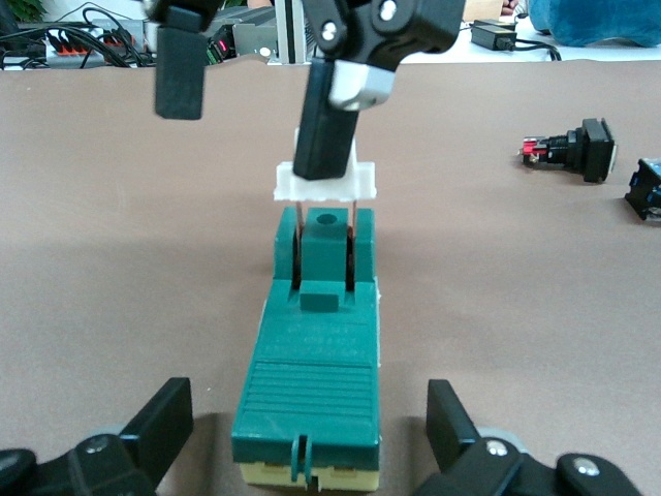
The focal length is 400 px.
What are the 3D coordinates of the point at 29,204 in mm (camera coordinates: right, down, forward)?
(-221, -35, 288)

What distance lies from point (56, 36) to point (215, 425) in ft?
2.651

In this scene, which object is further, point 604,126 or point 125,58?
point 125,58

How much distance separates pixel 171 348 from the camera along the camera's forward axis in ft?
0.591

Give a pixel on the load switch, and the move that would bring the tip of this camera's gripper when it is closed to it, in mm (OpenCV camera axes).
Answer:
[315, 362], offset (4, -26, -30)

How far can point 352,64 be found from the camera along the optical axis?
140 mm

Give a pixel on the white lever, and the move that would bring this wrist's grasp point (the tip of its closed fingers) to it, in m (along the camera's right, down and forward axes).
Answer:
(324, 183), offset (0.007, -0.091, 0.005)

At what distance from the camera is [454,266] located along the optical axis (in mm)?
225

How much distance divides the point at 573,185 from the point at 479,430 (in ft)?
0.767

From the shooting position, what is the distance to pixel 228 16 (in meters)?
0.747

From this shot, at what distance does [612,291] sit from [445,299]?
88mm

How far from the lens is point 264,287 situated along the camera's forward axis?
0.697ft

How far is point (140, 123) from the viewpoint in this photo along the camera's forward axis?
426 millimetres

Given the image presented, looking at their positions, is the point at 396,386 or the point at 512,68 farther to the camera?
the point at 512,68

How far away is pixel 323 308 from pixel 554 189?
0.751ft

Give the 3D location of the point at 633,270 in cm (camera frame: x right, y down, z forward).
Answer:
(16.6, 1.0, 22.0)

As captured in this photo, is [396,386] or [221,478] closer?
[221,478]

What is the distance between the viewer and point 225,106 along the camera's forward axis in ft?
1.525

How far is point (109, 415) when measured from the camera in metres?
0.154
